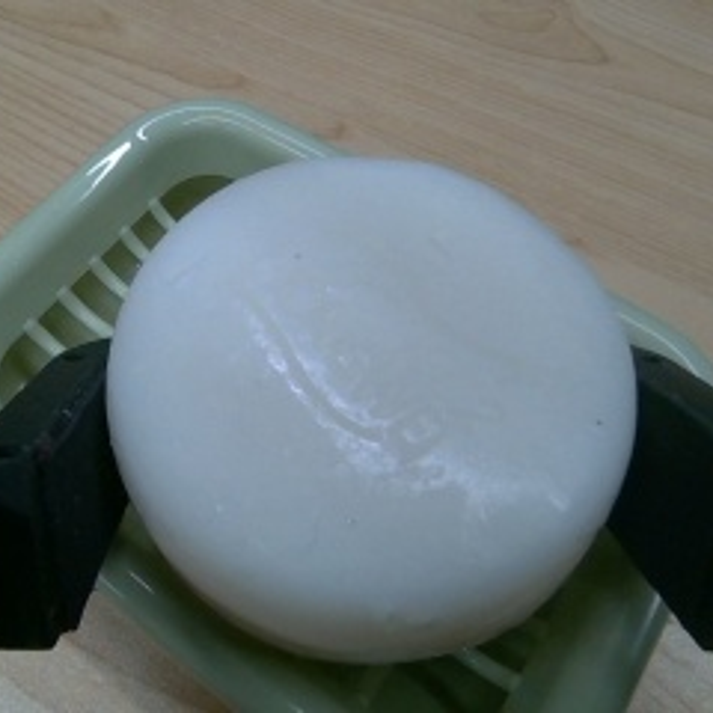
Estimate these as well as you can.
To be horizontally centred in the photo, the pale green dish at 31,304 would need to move right.
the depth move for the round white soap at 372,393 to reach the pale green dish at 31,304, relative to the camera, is farther
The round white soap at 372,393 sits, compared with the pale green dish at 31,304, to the right in the photo.
